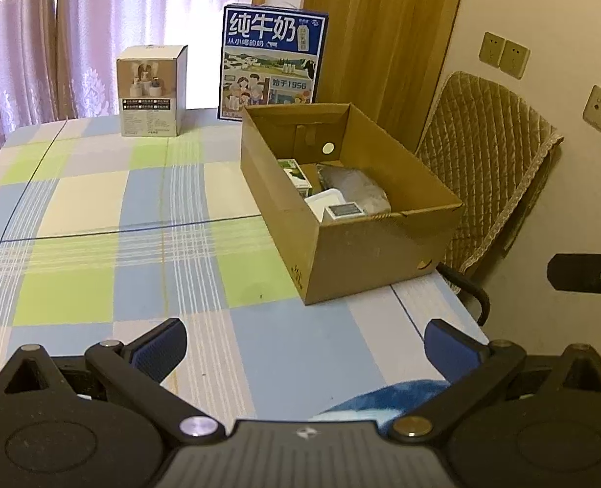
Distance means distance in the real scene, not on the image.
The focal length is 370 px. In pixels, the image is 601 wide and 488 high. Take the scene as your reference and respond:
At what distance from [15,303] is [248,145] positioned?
43.5cm

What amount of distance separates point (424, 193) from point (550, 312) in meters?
0.622

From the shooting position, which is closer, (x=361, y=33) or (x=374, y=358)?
(x=374, y=358)

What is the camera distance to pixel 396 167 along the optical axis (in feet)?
1.873

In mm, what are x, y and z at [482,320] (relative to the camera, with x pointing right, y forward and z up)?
(337, 611, -143)

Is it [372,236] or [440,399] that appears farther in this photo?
[372,236]

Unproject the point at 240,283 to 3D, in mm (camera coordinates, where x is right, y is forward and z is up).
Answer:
(-79, 472, -52)

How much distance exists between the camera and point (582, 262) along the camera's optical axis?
0.139 meters

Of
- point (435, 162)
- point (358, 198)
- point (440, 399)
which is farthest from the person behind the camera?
point (435, 162)

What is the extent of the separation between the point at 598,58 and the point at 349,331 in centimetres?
81.2

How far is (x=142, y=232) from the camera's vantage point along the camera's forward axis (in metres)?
0.518

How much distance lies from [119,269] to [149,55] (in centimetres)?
45.2

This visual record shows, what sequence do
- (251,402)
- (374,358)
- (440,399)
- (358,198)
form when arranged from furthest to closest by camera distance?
(358,198)
(374,358)
(251,402)
(440,399)

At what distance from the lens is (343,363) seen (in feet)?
1.314

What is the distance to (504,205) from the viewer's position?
812 mm

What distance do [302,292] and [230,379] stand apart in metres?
0.144

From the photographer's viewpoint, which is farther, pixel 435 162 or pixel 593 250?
pixel 435 162

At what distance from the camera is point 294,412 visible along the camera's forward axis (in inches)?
13.65

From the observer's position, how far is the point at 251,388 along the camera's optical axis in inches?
14.26

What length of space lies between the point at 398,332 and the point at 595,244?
619 millimetres

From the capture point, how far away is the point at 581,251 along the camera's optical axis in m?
0.696

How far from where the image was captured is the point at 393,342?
429 millimetres

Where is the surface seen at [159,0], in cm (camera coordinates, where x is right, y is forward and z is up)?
(-61.9, 124.2, 104.8)
